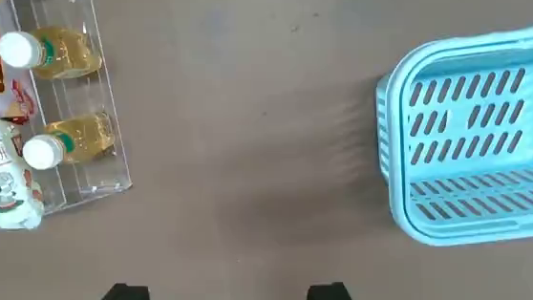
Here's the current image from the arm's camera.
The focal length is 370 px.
If you had to point to where the basket near (466, 106) is, would you point left or right of centre? -> right
Would swinging the camera left bring the white cap near (44, 151) closer to the middle of the image? -> yes
